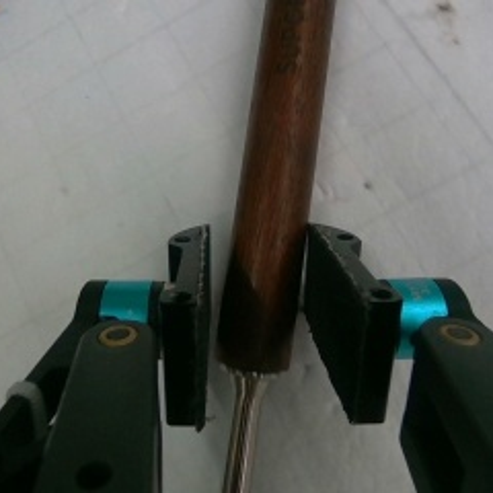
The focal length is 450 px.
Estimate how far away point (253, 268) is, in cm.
9.1
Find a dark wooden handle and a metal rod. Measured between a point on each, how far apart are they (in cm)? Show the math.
Dark wooden handle: pixel (263, 276), depth ~ 9.0 cm
Metal rod: pixel (251, 383), depth ~ 9.9 cm
Difference in the image plane ~ 2.4 cm
Depth difference = 9.9 - 9.0 = 0.9 cm
Distance = sqrt(difference in the image plane**2 + depth difference**2) = sqrt(2.4**2 + 0.9**2) = 2.6 cm
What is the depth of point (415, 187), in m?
0.111
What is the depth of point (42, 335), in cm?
12.1
